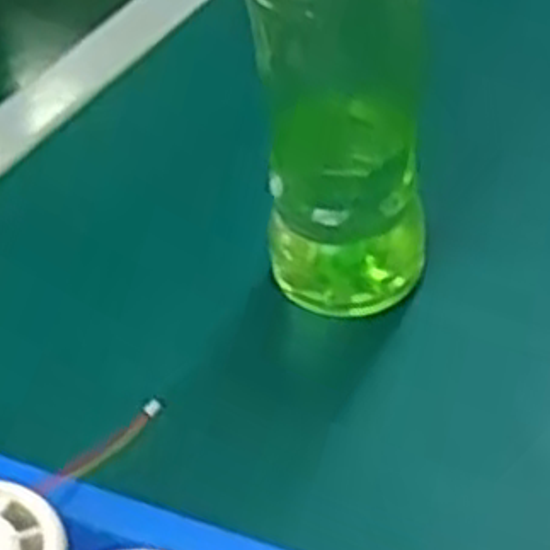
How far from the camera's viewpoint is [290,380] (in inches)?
19.33

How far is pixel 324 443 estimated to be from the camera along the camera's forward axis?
1.550 feet

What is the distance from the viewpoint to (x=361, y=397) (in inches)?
19.03

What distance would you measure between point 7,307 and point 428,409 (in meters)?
0.195

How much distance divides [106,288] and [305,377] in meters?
0.097

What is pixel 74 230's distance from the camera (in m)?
0.511

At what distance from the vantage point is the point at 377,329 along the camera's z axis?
50.0 centimetres

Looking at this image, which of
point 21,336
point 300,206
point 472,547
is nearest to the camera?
point 472,547

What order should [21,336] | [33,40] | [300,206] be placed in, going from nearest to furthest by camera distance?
[300,206]
[21,336]
[33,40]

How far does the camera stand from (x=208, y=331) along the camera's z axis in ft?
1.658

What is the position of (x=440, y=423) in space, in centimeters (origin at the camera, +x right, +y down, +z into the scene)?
(6.6, 5.9, 46.4)

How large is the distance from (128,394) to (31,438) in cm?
5.2

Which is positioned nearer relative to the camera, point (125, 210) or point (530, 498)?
point (530, 498)

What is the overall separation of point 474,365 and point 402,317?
1.70 inches

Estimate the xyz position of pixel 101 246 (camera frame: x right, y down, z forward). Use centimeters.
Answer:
(-7.4, -1.3, 51.0)

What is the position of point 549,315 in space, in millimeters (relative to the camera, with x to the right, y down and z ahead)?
(117, 18, 493)

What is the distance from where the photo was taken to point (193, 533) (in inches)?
15.10

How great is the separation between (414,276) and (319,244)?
0.188 ft

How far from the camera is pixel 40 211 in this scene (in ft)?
1.677

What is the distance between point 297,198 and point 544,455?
0.138m

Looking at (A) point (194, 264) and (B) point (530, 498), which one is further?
(A) point (194, 264)

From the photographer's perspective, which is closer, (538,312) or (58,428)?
(538,312)

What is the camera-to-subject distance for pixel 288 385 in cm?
49.1
